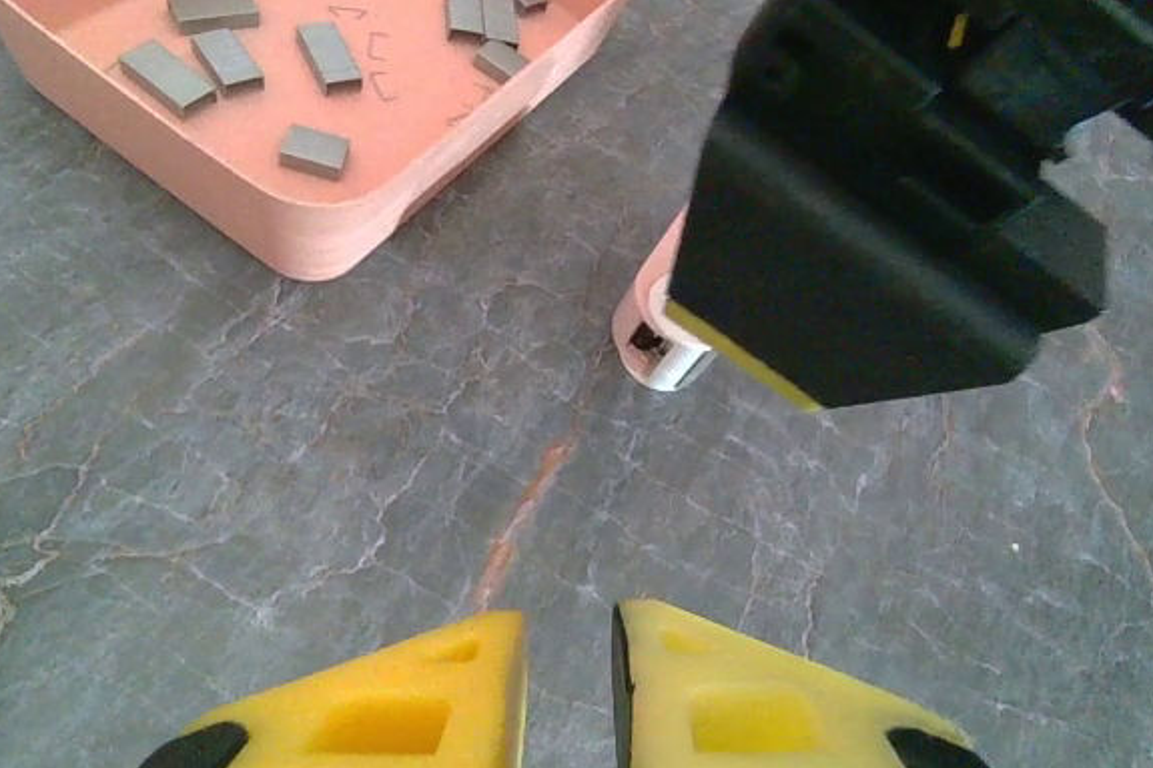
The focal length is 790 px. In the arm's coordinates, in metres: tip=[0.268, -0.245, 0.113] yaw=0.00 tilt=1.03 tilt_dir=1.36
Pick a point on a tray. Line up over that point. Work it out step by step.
Tray: at (359, 211)
Going straight down, the gripper lands at: (427, 732)
Gap right in the image ~ -0.033 m
Gap up in the image ~ 0.110 m
Image right, in the arm's axes = (cos(yaw), sin(yaw)) = (cos(0.00), sin(0.00)) = (1.000, 0.000)
Image up, in the arm's axes = (-sin(yaw), cos(yaw)) = (0.000, 1.000)
Move = gap right * image right + gap up * image up = -0.033 * (1.000, 0.000) + 0.110 * (0.000, 1.000) = (-0.033, 0.110) m
New position = tip + move = (0.268, -0.245) + (-0.033, 0.110) = (0.235, -0.135) m
Length of the move = sqrt((-0.033)**2 + 0.110**2) = 0.115 m
Lined up to begin with (within 0.02 m)? 0.115 >= 0.02, so no
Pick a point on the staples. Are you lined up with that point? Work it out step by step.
Staples: at (327, 55)
Going straight down, the gripper lands at: (427, 732)
Gap right in the image ~ -0.051 m
Gap up in the image ~ 0.196 m
Image right, in the arm's axes = (cos(yaw), sin(yaw)) = (cos(0.00), sin(0.00)) = (1.000, 0.000)
Image up, in the arm's axes = (-sin(yaw), cos(yaw)) = (0.000, 1.000)
Move = gap right * image right + gap up * image up = -0.051 * (1.000, 0.000) + 0.196 * (0.000, 1.000) = (-0.051, 0.196) m
New position = tip + move = (0.268, -0.245) + (-0.051, 0.196) = (0.217, -0.049) m
Length of the move = sqrt((-0.051)**2 + 0.196**2) = 0.203 m
Lined up (within 0.02 m)? 0.203 >= 0.02, so no
